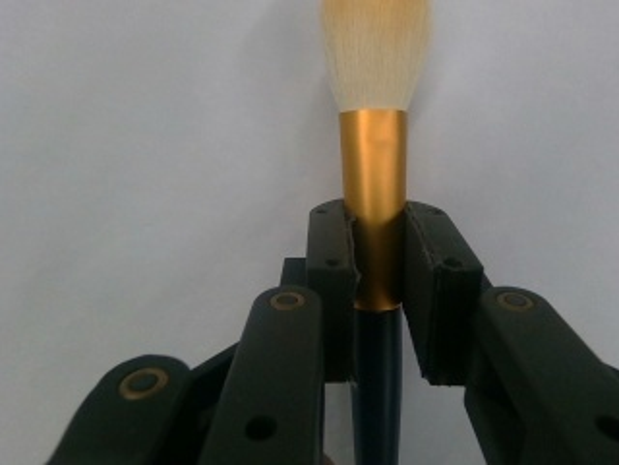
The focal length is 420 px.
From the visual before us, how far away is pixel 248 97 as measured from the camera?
0.12 m

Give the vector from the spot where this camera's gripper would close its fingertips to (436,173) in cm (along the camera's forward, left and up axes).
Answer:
(0.9, -2.1, 1.9)

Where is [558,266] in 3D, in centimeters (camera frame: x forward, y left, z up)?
(11.9, -7.3, -1.0)

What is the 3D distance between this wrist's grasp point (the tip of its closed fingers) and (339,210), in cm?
1.9

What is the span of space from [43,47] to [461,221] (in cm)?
13.0

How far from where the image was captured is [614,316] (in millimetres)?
119

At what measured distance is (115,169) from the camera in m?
0.12

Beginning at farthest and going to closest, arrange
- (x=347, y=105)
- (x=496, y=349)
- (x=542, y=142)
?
(x=542, y=142), (x=347, y=105), (x=496, y=349)

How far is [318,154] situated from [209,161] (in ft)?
0.10

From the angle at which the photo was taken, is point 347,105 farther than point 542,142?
No

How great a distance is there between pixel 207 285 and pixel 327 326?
59 millimetres

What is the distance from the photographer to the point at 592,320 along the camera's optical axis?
0.12 metres

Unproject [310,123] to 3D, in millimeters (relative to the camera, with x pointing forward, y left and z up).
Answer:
(121, 0, 31)

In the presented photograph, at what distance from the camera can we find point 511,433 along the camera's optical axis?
6.2 cm

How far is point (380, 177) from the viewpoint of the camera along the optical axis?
8.6 centimetres

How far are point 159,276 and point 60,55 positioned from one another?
69 millimetres

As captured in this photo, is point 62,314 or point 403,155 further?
point 62,314

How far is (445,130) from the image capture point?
4.70 inches

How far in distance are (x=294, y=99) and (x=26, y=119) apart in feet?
0.25

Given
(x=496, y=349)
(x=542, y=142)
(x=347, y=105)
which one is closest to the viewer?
(x=496, y=349)

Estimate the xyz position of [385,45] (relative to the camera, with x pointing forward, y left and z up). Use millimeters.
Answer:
(77, -14, 35)

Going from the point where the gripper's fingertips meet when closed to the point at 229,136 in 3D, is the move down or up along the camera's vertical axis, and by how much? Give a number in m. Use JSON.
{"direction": "up", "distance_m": 0.029}

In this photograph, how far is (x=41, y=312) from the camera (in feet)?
0.41

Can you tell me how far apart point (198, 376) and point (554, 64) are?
0.12m

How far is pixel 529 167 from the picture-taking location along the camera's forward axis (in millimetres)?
119

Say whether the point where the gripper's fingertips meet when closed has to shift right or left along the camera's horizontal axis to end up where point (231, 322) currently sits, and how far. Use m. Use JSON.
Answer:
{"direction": "left", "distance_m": 0.039}

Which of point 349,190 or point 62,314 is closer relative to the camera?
point 349,190
